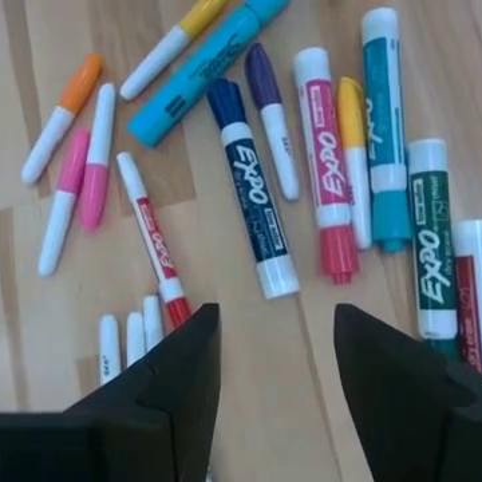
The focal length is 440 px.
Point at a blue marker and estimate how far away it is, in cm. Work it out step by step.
Position in the image: (178, 94)
Edge pixels: (195, 52), (219, 75)
Size in pixels = √((219 − 195)² + (75 − 52)²) = 33 px
Actual size ≈ 1.8 cm
Distance = focal length × actual size / size in pixels = 440 × 1.8 / 33 = 24.0 cm
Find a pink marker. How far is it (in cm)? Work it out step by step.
Position in the image: (68, 185)
Edge pixels: (43, 274), (85, 129)
Size in pixels = √((85 − 43)² + (274 − 129)²) = 151 px
Actual size ≈ 8.9 cm
Distance = focal length × actual size / size in pixels = 440 × 8.9 / 151 = 25.9 cm
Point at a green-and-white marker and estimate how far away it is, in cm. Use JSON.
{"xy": [426, 151], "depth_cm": 20.4}
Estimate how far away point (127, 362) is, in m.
0.241
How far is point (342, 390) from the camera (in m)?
0.216
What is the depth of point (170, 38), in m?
0.248
